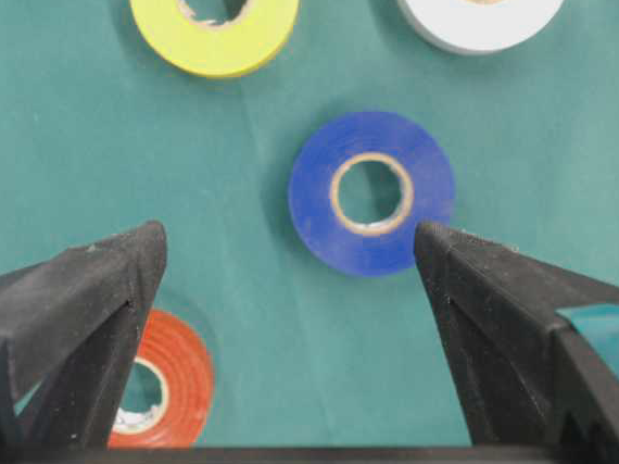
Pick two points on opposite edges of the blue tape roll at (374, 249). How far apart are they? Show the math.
Actual size ≈ 7.4 cm
Edges: (317, 255), (421, 128)
Size in pixels = √((421 - 317)² + (255 - 128)²) = 164 px
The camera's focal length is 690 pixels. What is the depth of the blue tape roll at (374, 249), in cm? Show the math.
Distance from the camera = focal length · actual size / size in pixels = 690 · 7.4 / 164 = 31.1 cm
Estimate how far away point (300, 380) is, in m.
0.337
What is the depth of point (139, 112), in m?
0.328
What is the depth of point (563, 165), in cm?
32.8
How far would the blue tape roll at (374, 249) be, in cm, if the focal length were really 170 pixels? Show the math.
Distance from the camera = focal length · actual size / size in pixels = 170 · 7.4 / 164 = 7.7 cm
